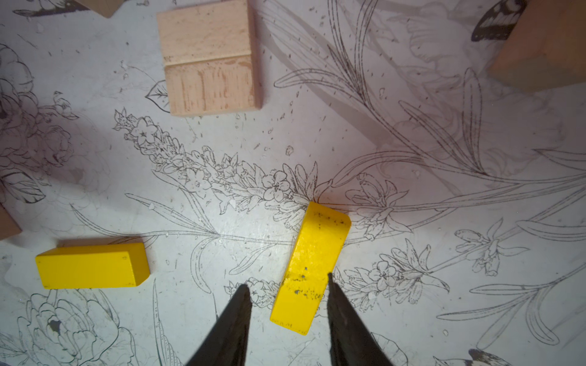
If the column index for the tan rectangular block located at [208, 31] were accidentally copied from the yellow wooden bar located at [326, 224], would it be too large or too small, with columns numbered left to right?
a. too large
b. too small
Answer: a
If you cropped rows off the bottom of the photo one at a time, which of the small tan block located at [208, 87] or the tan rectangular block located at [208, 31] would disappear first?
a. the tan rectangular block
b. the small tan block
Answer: b
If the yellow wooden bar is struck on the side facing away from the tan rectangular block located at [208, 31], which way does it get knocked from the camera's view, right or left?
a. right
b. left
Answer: b
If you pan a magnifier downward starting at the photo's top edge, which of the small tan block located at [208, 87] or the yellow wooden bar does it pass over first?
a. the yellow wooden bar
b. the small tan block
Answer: b
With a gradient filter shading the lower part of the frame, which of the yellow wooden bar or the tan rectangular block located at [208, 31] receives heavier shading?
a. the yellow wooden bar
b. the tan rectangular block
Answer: a
